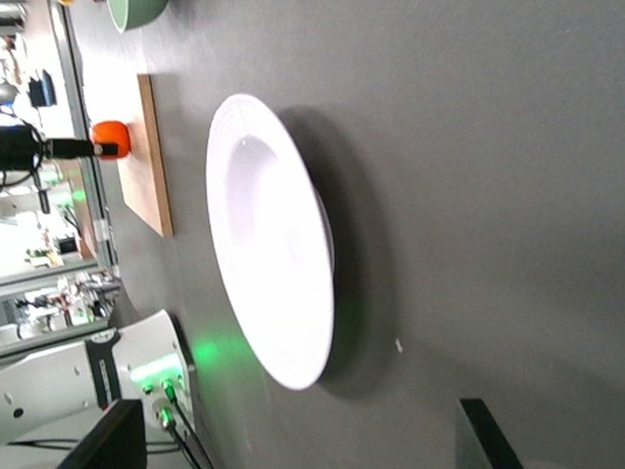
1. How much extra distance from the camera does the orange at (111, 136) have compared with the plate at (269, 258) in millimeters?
437 mm
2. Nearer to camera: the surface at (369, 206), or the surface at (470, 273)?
the surface at (470, 273)
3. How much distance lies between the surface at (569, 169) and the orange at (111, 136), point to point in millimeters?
812 mm
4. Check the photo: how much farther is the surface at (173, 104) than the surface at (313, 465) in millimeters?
178 mm
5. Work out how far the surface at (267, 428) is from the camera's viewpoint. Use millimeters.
567 mm
